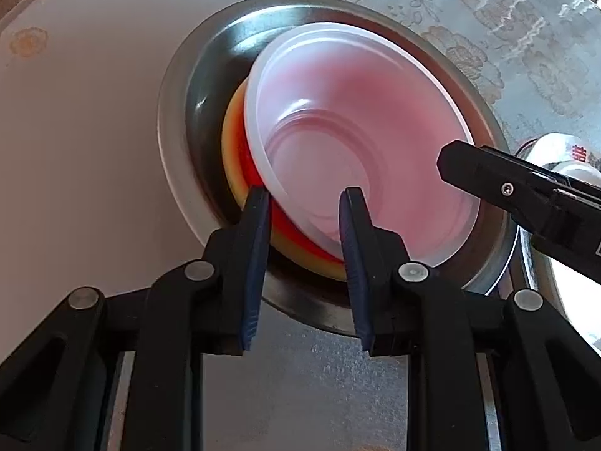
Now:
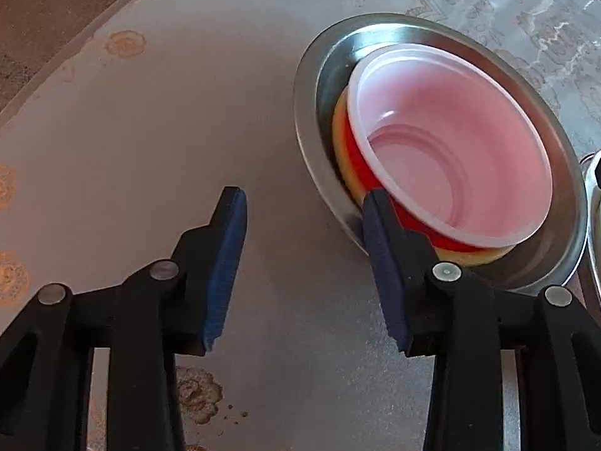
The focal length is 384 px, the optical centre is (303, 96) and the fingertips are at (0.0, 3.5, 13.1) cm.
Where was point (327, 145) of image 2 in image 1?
[198, 141]
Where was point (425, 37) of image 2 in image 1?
[335, 17]
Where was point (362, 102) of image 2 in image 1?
[266, 90]
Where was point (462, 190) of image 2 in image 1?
[381, 183]
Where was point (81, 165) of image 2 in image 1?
out of view
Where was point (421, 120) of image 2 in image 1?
[338, 105]
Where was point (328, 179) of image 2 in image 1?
[185, 180]
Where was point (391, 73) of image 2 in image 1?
[304, 56]
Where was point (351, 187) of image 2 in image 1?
[233, 185]
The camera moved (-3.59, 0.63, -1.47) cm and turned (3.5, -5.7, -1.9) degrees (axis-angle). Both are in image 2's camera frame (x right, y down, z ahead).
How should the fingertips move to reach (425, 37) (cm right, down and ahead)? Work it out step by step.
In image 1: (335, 17)
Lens distortion: too large to triangulate
Depth ≈ 22.6 cm
Right of the camera ≈ 7.5 cm
Down from the camera ≈ -3.6 cm
From the fingertips = (right, down, depth) − fingertips = (7.5, -3.6, 22.6) − (0.0, 3.5, 13.1) = (7.5, -7.1, 9.5) cm
Between the fingers? no
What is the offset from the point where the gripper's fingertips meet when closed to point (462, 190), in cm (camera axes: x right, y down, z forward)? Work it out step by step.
In image 1: (381, 183)
Lens distortion: too large to triangulate
Depth ≈ 19.3 cm
Right of the camera ≈ 8.7 cm
Down from the camera ≈ 5.1 cm
From the fingertips = (right, down, depth) − fingertips = (8.7, 5.1, 19.3) − (0.0, 3.5, 13.1) = (8.7, 1.6, 6.2) cm
Between the fingers? no
